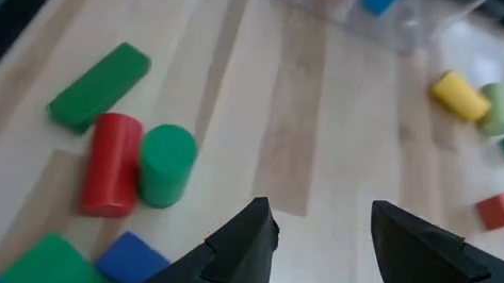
* **sideways offset of the green bar seen at (100, 87) from fingertips (inches; positive means right):** -5.6
* **the green cylinder seen at (169, 145) horizontal side vs hand:** left
* **fingertip-to-yellow cylinder seen at (462, 100) distance (inches):** 13.2
* **the red cylinder seen at (110, 183) lateral offset from the jaws (inches; use signs: + is right):** -4.5
* **the green bar seen at (100, 87) up/down from approach axis (gripper frame) (inches; count up as positive):** 0.6
